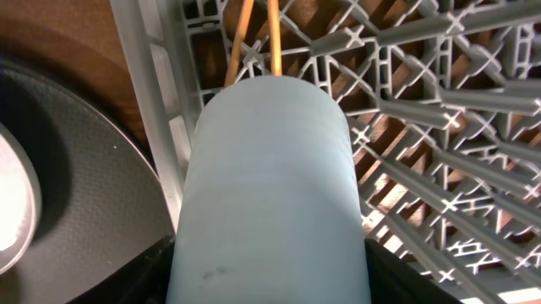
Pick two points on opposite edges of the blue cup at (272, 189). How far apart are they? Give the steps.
True size ≈ 5.8 cm
Edge pixels: (184, 189), (357, 189)
Size in the image = 357 - 184 = 173 px
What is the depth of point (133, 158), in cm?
24.2
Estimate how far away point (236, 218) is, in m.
0.073
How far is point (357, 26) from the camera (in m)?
0.210
